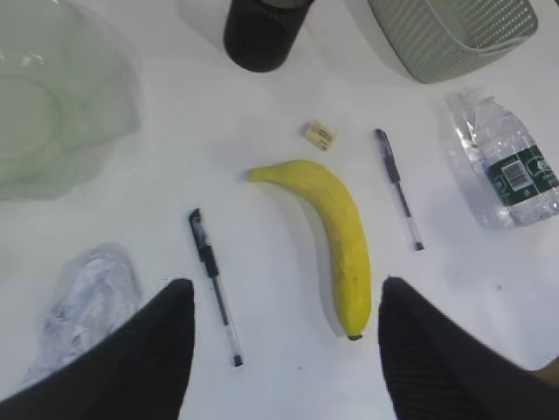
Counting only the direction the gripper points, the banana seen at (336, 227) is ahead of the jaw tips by 11.6 in.
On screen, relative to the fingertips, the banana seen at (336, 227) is higher.
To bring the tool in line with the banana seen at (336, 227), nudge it right.
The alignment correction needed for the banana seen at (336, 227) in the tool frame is 2.1 in to the right and 4.5 in down.
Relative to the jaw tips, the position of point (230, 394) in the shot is lower.
